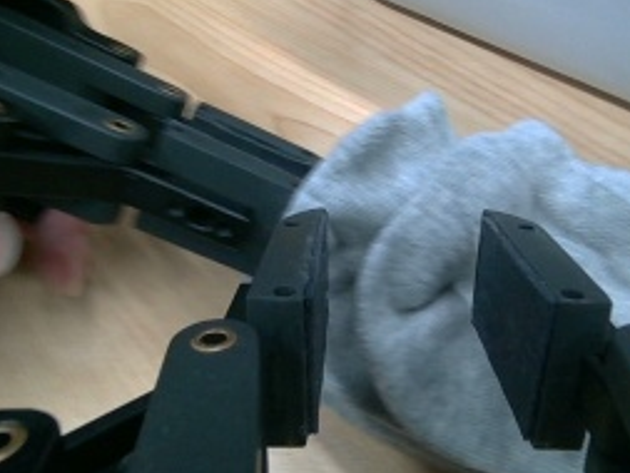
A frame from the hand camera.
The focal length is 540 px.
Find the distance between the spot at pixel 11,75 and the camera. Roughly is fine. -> Depth: 11 centimetres.
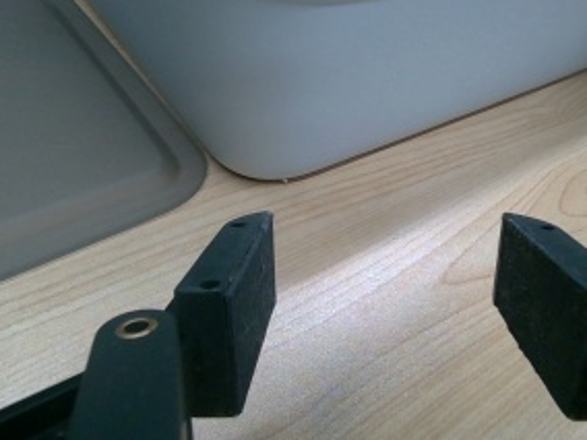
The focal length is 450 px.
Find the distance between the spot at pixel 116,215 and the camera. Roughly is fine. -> Depth: 17 centimetres.
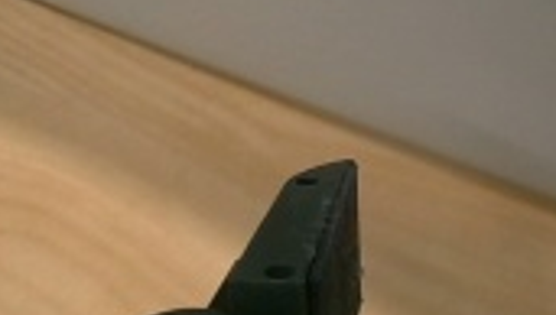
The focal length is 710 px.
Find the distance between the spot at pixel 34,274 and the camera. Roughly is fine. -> Depth: 19 centimetres.
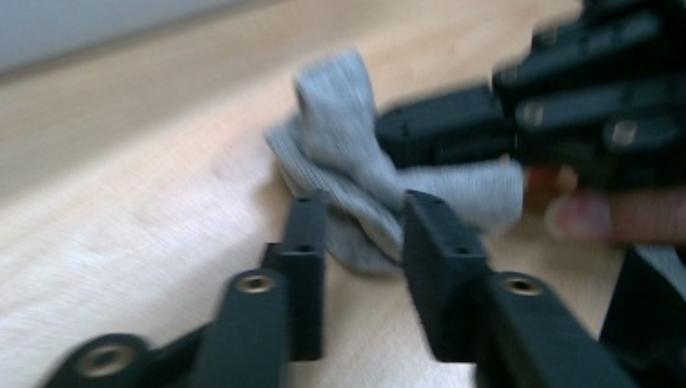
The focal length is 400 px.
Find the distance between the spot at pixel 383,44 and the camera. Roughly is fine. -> Depth: 22 centimetres.
